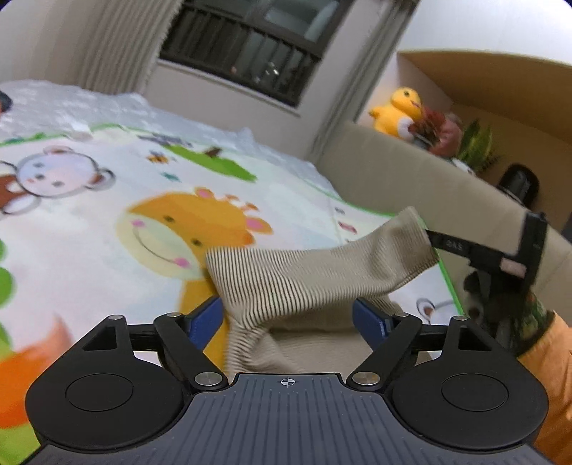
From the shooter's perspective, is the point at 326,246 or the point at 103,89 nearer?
the point at 326,246

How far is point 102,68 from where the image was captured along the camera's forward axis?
135.8 centimetres

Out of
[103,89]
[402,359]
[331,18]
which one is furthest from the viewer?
[331,18]

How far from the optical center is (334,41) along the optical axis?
67.76 inches

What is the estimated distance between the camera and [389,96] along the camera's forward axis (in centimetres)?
127.1

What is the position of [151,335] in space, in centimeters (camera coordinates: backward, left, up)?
(-8.2, 4.8, -3.5)

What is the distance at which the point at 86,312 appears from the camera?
0.188 m

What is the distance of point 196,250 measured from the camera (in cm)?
34.8

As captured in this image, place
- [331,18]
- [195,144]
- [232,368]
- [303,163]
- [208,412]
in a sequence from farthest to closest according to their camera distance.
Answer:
1. [331,18]
2. [303,163]
3. [195,144]
4. [232,368]
5. [208,412]

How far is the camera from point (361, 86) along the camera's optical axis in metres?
1.818

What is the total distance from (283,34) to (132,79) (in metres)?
1.229

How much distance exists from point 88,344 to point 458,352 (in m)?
0.120

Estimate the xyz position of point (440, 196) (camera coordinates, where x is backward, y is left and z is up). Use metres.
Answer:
(-0.662, -0.435, 0.114)

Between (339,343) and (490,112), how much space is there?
5.056 feet

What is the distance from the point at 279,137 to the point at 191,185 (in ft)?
5.686

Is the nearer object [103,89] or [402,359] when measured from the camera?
[402,359]

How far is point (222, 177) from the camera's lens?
2.051 ft

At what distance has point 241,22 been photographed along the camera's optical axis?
1586 mm

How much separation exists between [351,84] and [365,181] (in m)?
1.304

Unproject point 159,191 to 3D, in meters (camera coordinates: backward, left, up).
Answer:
(-0.425, 0.220, 0.079)

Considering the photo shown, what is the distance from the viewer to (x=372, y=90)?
131.5 centimetres

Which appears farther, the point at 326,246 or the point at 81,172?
the point at 326,246

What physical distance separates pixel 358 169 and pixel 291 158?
346 mm
